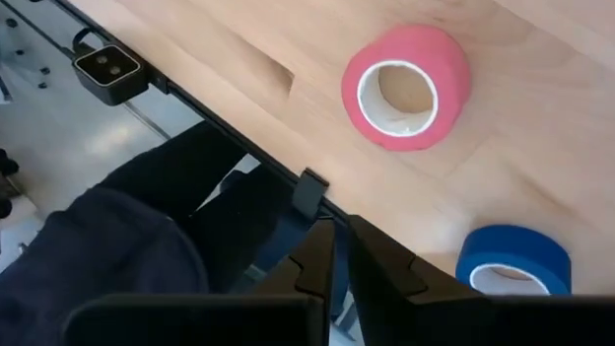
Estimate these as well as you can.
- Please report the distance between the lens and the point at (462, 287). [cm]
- 6.0 centimetres
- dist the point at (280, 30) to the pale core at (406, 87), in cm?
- 9.1 centimetres
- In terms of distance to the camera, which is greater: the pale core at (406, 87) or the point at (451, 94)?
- the pale core at (406, 87)
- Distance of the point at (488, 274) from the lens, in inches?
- 8.3 inches
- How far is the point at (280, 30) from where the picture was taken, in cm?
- 21.2 centimetres
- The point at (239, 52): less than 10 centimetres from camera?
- no
